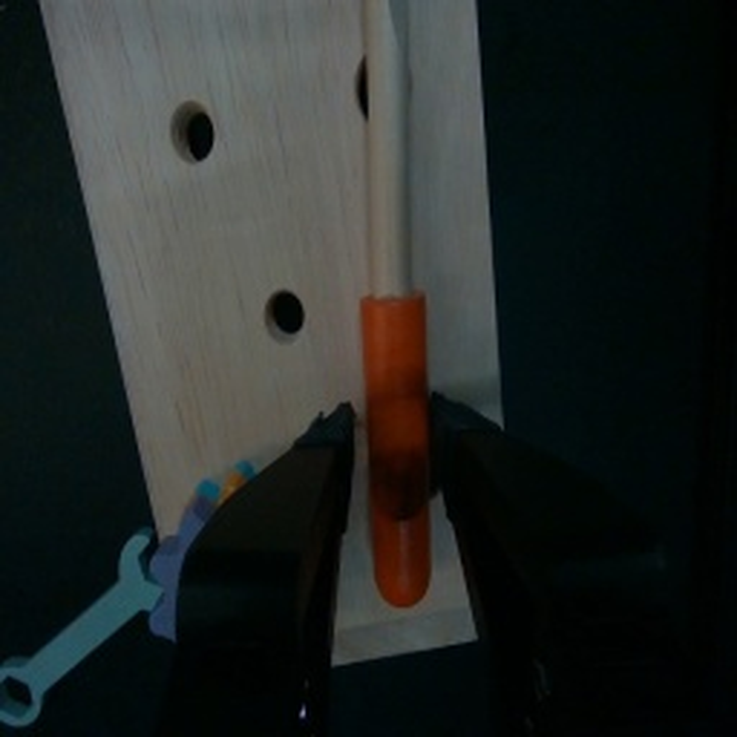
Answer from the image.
[request] Report the depth value at pixel (237,594). Use inches. Return JSON.
[reply] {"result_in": 2.8}
[request] Depth of pixel (251,600) from the viewer, in inches? Return JSON.
[reply] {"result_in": 2.8}
[request] What's the camera depth reading for pixel (231,623), in inches? Return JSON.
[reply] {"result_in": 2.8}
